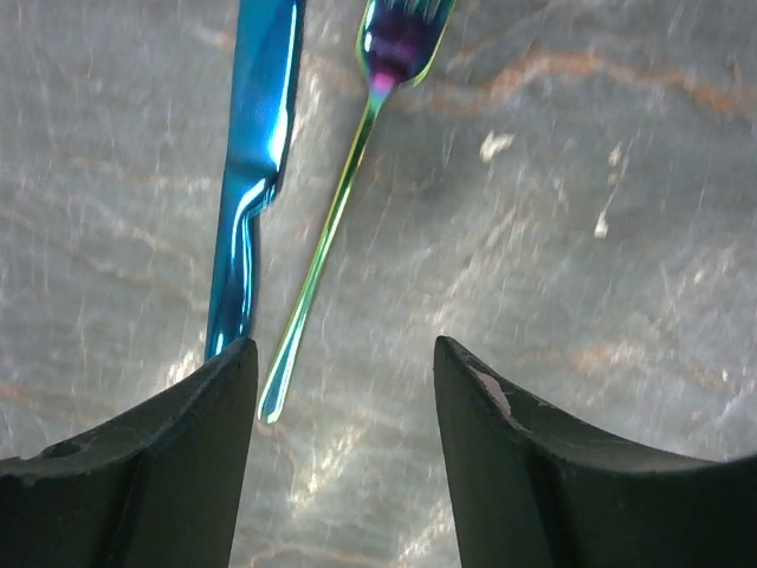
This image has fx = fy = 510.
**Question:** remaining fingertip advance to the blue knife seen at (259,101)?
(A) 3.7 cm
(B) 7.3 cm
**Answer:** B

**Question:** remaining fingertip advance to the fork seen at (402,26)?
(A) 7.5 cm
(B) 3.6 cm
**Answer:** A

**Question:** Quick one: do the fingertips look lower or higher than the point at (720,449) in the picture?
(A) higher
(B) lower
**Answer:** A

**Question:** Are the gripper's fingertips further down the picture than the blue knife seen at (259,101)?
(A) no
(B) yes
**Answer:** B

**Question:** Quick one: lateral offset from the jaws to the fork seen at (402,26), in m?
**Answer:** 0.018 m to the right

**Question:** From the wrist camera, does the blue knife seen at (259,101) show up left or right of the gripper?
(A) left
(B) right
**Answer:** A

